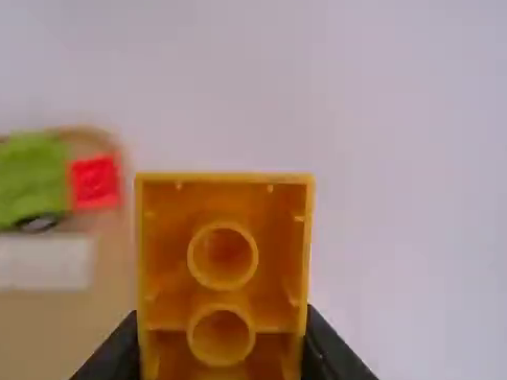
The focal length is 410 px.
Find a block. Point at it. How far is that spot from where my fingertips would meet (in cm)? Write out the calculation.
Where the fingertips would meet: pixel (222, 328), depth ≈ 9.5 cm
Block: pixel (226, 238), depth ≈ 8.3 cm
Ahead = object depth − fingertip depth = 8.3 − 9.5 = -1.2 cm
Right of the fingertips ≈ 0.1 cm
Down from the fingertips ≈ -2.3 cm
Distance = √(ahead² + right² + down²) = √((-1.2)² + 0.1² + (-2.3)²) = 2.6 cm
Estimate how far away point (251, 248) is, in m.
0.076
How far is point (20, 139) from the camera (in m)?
0.285
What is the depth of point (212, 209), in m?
0.080
